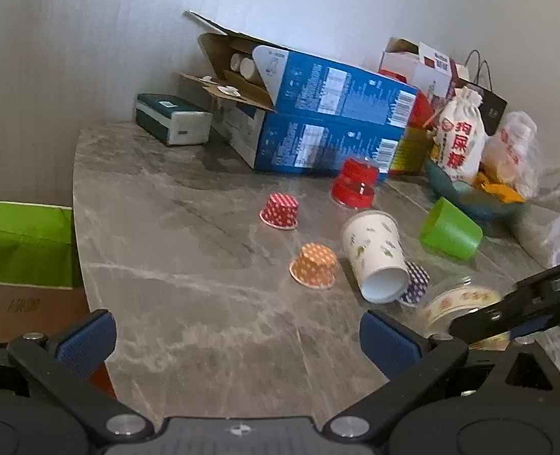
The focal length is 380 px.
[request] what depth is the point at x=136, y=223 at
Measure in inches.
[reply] roughly 16 in
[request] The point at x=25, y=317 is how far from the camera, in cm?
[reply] roughly 37 cm
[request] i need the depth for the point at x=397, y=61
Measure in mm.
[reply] roughly 893 mm
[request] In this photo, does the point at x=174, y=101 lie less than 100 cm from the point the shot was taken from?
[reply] yes
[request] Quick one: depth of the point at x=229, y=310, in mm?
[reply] roughly 320 mm
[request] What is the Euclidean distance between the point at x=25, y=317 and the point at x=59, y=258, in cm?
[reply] roughly 9 cm
